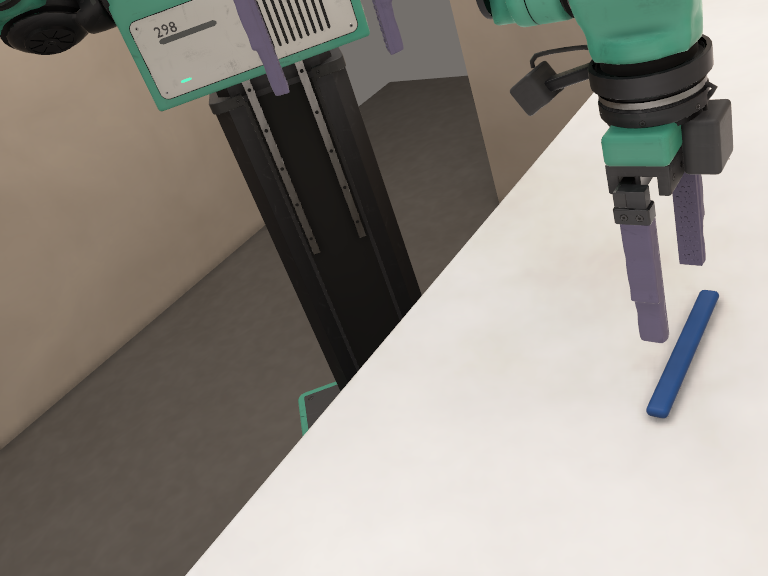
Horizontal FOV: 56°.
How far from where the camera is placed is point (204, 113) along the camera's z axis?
8.138 feet

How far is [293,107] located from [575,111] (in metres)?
1.21

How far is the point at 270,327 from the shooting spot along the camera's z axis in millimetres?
2150

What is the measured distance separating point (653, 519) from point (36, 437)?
2.00 m

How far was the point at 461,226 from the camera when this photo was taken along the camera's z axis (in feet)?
7.54

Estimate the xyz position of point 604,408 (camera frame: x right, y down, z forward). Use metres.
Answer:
(0.157, 0.086, 0.514)

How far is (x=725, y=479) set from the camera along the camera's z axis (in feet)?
1.44

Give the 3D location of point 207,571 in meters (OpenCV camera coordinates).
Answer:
(-0.122, 0.197, 0.502)

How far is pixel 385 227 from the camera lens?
112.0 centimetres

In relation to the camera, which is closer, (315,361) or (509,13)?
(509,13)

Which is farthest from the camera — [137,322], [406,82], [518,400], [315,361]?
[406,82]

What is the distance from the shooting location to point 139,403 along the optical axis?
2031 mm

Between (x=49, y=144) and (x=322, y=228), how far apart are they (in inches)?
52.57

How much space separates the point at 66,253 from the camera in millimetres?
2143

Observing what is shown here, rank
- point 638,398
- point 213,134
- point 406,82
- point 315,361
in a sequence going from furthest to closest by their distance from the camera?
point 406,82
point 213,134
point 315,361
point 638,398

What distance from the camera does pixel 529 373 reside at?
1.860 ft

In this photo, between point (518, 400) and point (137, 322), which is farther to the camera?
point (137, 322)

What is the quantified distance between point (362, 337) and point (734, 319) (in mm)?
734

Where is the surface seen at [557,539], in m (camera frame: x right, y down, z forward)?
(0.106, 0.153, 0.441)

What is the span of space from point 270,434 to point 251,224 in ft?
3.74

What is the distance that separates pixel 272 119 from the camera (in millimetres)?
1004

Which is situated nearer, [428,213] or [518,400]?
[518,400]

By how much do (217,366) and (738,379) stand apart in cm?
173.1
